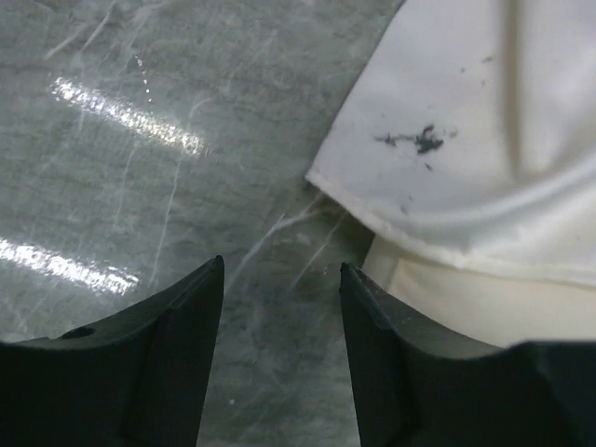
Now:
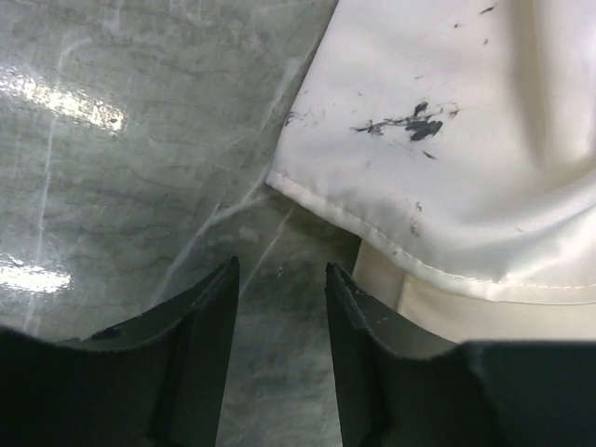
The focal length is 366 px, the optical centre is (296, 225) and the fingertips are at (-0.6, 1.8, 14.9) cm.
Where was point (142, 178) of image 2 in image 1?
[233, 191]
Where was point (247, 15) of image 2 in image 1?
[315, 80]
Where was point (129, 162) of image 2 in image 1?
[226, 180]
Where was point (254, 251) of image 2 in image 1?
[307, 253]
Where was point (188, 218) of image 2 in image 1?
[261, 222]
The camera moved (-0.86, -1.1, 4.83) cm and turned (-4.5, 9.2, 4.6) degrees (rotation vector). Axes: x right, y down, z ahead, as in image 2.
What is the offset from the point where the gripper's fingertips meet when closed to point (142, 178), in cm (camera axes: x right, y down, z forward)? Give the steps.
Match in image 1: (233, 191)
Lens distortion: small
Without the rotation = (233, 191) rotated by (4.5, -9.2, -4.6) degrees = (165, 168)
Shift in x = 165 − 142 = 23 px
Pixels from centre = 165 − 296 = -131 px
Depth = (focal length × move right − pixels from centre × move ahead) / shift = (366 × (-0.86) − (-131) × 4.83) / 23 = (-314.76 − (-632.73)) / 23 = 317.97 / 23 = 13.8 cm
Right of the camera = (x − centre x) × depth / focal length = (142 − 296) × 13.8 / 366 = -5.8 cm
Down from the camera = (y − centre y) × depth / focal length = (178 − 225) × 13.8 / 366 = -1.8 cm
From the fingertips = (right, down, depth) − fingertips = (-5.8, -1.8, 13.8) − (-0.6, 1.8, 14.9) = (-5.2, -3.6, -1.1) cm
Between the fingers? no
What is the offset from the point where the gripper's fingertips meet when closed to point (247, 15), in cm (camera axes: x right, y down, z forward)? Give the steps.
Match in image 1: (315, 80)
Lens distortion: small
Without the rotation = (315, 80) rotated by (4.5, -9.2, -4.6) degrees = (242, 46)
Shift in y = 46 − 15 = 31 px
Pixels from centre = 46 − 225 = -179 px
Depth = (focal length × move down − pixels from centre × move ahead) / shift = (366 × (-1.1) − (-179) × 4.83) / 31 = (-402.6 − (-864.57)) / 31 = 461.97 / 31 = 14.9 cm
Right of the camera ≈ -2.0 cm
Down from the camera ≈ -8.7 cm
From the fingertips = (right, down, depth) − fingertips = (-2.0, -8.7, 14.9) − (-0.6, 1.8, 14.9) = (-1.4, -10.5, 0.0) cm
Between the fingers? no
